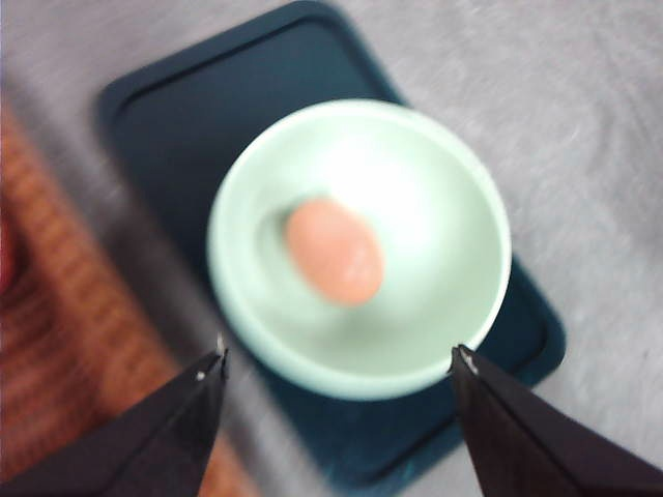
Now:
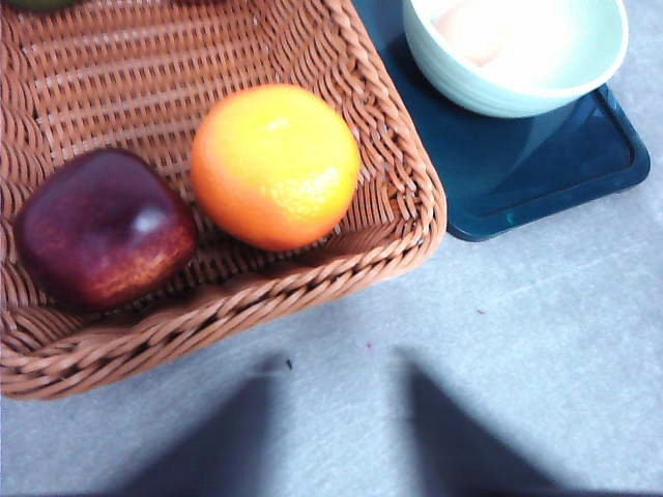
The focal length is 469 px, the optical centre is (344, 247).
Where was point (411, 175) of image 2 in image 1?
out of view
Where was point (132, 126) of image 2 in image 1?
out of view
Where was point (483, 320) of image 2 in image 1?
out of view
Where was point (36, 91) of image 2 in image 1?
out of view
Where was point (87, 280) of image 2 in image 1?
out of view
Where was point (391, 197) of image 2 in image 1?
out of view
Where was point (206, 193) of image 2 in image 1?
out of view
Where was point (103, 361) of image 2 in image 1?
out of view
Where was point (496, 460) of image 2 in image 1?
on the gripper
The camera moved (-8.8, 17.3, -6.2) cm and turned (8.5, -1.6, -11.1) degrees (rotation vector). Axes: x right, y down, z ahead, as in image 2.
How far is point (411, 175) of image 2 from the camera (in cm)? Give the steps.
In image 1: out of view, so can't triangulate
Estimated depth ≈ 21.8 cm
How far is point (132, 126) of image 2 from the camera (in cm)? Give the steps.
In image 1: out of view, so can't triangulate
Estimated depth ≈ 24.9 cm
